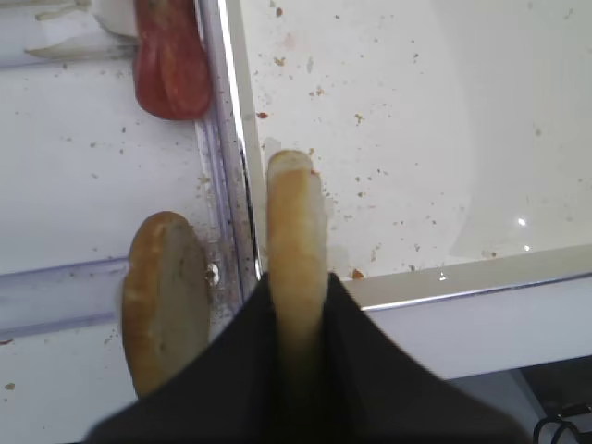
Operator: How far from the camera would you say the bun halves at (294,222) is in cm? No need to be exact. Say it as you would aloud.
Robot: Ten centimetres.
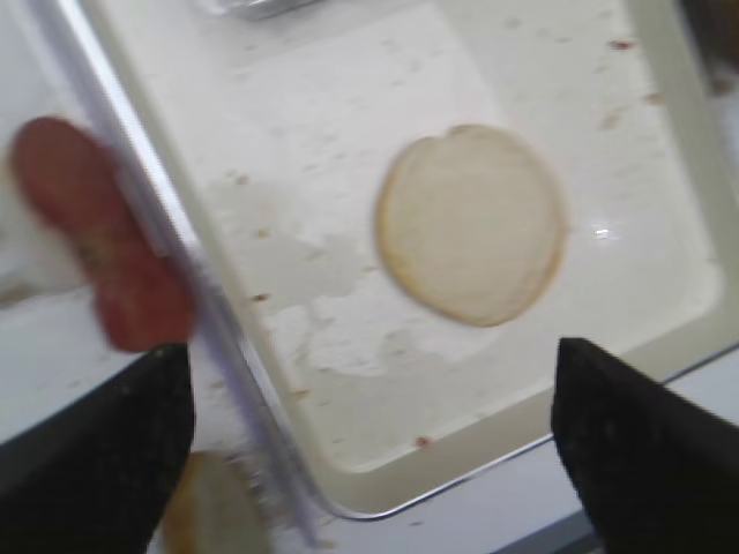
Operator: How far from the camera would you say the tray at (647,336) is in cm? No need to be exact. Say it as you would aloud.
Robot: Thirty centimetres.
